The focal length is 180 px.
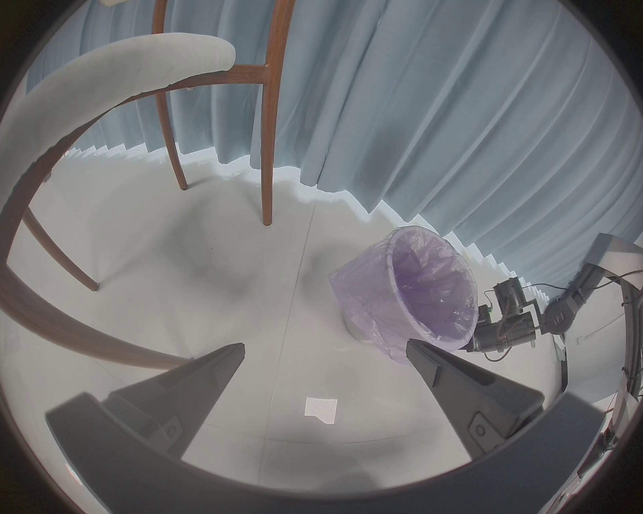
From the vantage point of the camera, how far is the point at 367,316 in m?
0.260

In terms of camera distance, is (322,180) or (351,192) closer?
(322,180)

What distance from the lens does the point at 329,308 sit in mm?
439

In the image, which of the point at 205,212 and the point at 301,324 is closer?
the point at 301,324

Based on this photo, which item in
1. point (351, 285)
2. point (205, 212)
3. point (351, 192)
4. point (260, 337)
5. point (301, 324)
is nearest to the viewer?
point (351, 285)

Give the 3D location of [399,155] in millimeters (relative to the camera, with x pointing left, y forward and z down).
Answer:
(-224, 436, -296)

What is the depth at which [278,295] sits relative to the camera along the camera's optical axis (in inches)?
16.52

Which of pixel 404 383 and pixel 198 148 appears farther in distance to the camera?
pixel 198 148

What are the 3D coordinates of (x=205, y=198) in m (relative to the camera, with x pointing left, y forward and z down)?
(0.384, 0.498, -0.193)

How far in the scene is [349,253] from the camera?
1.783 feet

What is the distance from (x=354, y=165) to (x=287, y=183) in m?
0.257

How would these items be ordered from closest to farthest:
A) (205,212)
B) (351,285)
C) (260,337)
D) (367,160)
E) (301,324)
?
(351,285) < (260,337) < (301,324) < (205,212) < (367,160)

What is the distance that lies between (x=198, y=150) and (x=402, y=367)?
1.042 meters

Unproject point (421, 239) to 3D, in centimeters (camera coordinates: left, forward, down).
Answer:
(-19.8, 31.5, -3.4)

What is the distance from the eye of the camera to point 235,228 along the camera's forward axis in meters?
0.478

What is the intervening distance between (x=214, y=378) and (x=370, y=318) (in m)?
0.234

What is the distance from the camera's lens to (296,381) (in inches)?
13.00

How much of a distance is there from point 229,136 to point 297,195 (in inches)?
12.21

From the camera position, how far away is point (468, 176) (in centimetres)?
48.7

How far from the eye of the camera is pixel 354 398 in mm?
336

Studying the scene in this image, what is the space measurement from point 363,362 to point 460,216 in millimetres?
664

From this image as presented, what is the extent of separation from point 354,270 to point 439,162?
49.2 cm

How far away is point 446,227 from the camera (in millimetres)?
654
